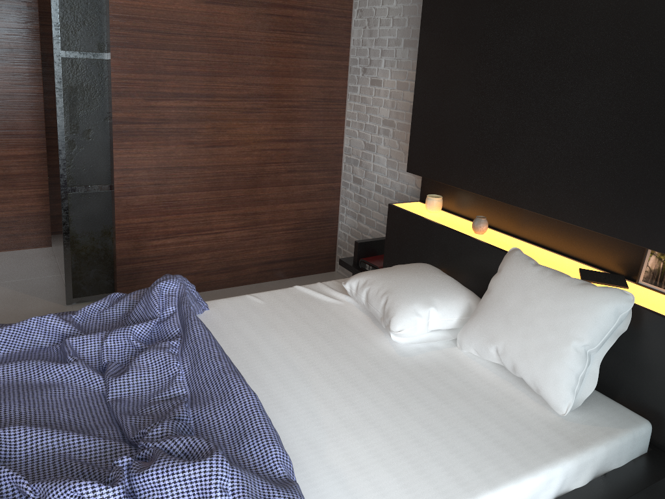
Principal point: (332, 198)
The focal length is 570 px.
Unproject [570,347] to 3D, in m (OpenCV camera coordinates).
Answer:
(0.77, 0.48, 1.85)

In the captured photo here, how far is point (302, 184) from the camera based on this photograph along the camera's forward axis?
3.87 meters

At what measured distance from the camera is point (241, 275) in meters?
3.80

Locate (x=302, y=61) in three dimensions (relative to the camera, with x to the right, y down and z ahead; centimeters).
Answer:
(-19, -87, 366)

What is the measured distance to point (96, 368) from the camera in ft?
6.04

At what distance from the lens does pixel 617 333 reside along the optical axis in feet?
6.29

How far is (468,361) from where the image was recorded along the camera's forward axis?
2146mm

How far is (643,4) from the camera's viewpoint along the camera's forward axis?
1932mm

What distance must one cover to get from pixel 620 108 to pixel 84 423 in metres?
1.98

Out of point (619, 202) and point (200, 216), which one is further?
point (200, 216)

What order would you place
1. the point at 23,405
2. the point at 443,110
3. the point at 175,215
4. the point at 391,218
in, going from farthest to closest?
the point at 175,215
the point at 391,218
the point at 443,110
the point at 23,405

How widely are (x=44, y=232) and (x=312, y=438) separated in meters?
3.36

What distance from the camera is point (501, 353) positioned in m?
2.01

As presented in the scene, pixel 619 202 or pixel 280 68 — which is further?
pixel 280 68

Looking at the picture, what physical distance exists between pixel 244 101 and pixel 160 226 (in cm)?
91

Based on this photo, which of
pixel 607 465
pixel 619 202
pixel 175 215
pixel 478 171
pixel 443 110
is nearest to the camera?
pixel 607 465

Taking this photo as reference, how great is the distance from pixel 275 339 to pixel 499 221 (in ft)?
3.93

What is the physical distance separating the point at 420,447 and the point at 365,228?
2215mm

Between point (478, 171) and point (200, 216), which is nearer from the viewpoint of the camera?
point (478, 171)

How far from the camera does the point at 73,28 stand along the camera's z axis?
3.04 m

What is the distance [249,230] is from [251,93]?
2.91 ft

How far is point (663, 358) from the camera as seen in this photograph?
6.06 feet

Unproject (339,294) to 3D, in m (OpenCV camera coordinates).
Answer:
(0.03, 0.44, 2.66)
